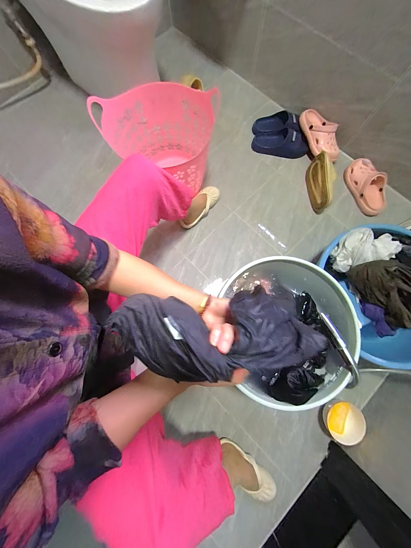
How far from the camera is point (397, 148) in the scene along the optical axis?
2.703 ft

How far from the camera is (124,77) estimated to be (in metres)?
0.966

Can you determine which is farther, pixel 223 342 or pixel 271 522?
pixel 271 522

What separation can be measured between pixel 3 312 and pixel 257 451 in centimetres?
87.3

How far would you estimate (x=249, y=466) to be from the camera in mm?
621

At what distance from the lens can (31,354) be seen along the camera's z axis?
0.611 ft

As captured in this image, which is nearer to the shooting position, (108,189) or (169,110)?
(108,189)

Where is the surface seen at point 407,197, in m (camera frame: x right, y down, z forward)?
(0.977, -0.372, 0.921)

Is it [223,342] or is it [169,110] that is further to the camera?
[169,110]

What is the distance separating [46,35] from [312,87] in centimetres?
126.0

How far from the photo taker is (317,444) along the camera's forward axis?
686 mm

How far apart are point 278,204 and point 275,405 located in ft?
2.684

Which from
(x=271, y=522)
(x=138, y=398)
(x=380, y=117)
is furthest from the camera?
(x=380, y=117)

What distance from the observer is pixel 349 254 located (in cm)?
65.6

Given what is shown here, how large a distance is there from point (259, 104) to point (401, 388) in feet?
4.729

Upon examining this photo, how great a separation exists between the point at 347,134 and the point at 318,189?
1.075ft

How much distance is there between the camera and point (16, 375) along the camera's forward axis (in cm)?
17.5

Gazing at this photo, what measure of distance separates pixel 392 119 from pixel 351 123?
15.9 cm

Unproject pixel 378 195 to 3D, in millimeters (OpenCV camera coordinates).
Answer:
(798, -362, 881)

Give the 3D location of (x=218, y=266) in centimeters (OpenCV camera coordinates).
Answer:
(5.8, -3.4, 83.6)

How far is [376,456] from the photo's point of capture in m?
0.581

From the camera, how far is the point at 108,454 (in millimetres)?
247

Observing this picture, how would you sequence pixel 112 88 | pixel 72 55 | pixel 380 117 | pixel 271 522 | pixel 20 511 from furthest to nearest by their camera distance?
pixel 112 88 > pixel 72 55 > pixel 380 117 > pixel 271 522 > pixel 20 511
